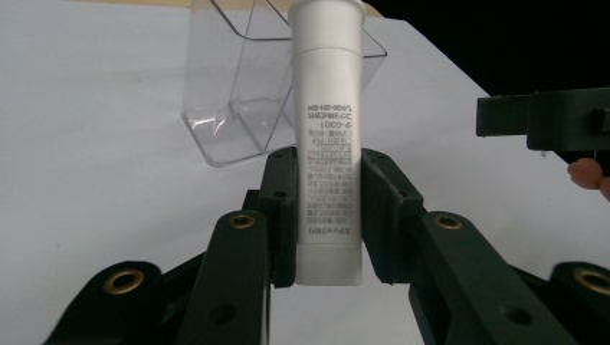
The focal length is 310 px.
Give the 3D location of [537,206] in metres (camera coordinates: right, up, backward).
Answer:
(0.261, -0.038, -0.349)

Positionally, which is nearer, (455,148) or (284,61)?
(284,61)

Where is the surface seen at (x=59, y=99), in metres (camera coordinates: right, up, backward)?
(-0.165, 0.049, -0.209)

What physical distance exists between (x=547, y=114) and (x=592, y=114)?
1.5cm

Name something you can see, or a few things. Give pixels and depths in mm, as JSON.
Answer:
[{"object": "white tube", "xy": [327, 144], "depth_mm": 94}]

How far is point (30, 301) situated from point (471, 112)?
485 millimetres

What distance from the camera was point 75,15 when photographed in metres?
0.261

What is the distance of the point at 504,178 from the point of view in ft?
1.176

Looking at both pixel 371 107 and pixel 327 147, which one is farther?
pixel 371 107

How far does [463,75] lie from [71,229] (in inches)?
21.99

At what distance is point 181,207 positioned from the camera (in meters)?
0.194

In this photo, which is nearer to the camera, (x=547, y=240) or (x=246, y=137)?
(x=246, y=137)

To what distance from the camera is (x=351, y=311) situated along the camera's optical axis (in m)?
0.193

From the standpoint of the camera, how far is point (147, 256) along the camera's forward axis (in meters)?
0.170

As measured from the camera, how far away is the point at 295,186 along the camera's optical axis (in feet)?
0.296

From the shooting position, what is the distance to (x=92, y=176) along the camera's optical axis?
0.186 metres

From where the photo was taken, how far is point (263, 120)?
0.205 meters

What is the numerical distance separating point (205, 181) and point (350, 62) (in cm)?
14.9
